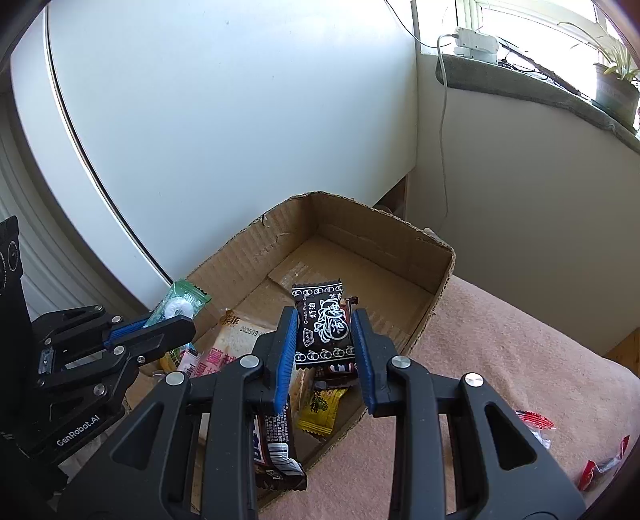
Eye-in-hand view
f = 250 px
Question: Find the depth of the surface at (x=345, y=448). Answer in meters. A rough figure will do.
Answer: Approx. 0.14 meters.

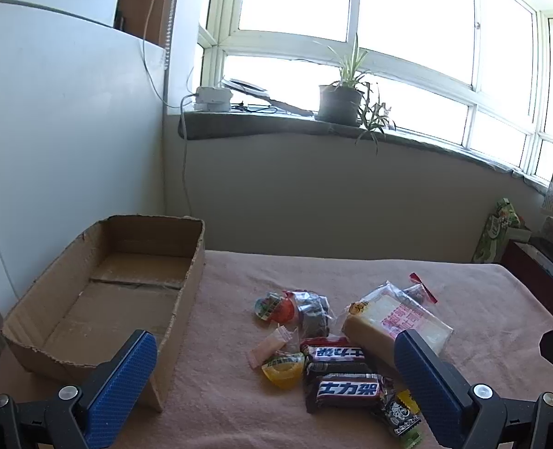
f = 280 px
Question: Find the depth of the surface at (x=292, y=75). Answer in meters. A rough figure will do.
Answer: Approx. 1.35 meters.

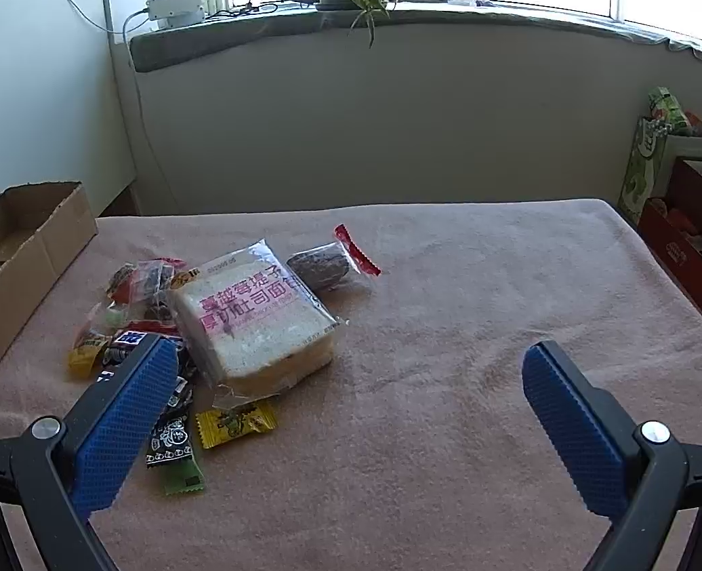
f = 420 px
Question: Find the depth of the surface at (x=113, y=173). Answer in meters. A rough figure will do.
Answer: Approx. 0.76 meters.

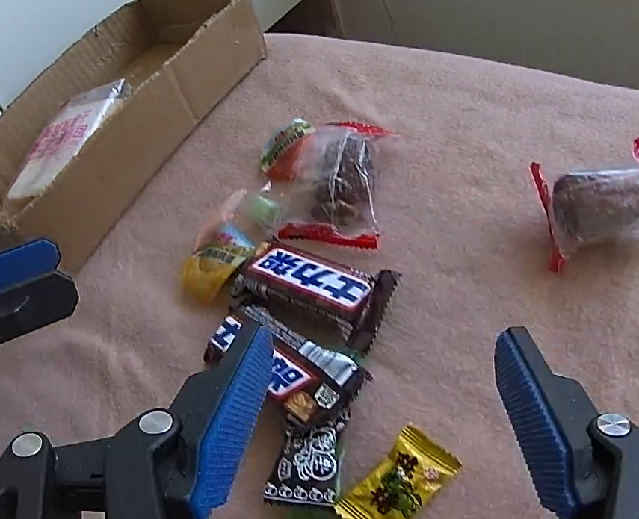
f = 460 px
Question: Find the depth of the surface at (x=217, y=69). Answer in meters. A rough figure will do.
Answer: Approx. 0.31 meters.

